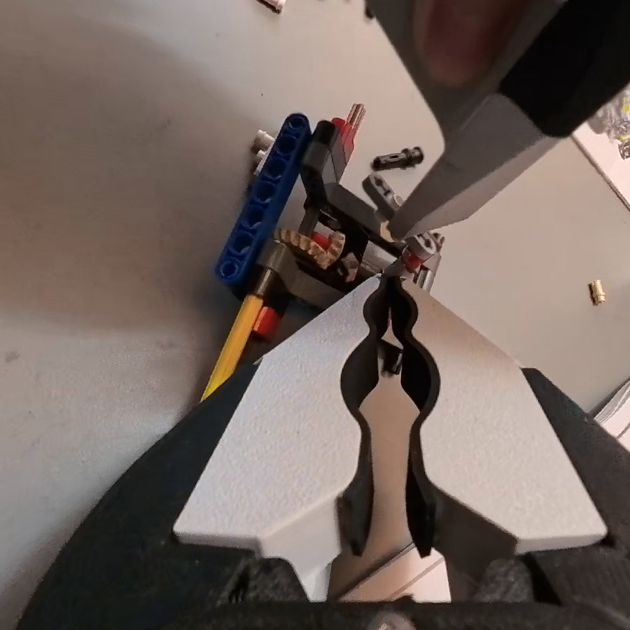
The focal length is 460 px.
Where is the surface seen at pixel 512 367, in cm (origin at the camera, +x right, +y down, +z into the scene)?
(4.2, 1.1, 8.9)

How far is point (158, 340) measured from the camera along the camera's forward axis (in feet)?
0.445

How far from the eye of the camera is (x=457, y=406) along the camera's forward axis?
82 millimetres

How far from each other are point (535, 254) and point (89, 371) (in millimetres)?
194

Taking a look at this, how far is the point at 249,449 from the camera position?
79 millimetres

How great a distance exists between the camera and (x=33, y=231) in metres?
0.134

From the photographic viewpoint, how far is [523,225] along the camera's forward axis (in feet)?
0.715

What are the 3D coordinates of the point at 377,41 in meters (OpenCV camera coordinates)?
(0.032, -0.130, 0.217)

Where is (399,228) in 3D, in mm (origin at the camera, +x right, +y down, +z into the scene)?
(26, -25, 130)

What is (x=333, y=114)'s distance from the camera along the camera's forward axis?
0.190 meters

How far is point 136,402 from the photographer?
128mm

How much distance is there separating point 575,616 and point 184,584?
0.156ft

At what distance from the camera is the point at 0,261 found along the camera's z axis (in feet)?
0.422

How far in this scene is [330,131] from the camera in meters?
0.133
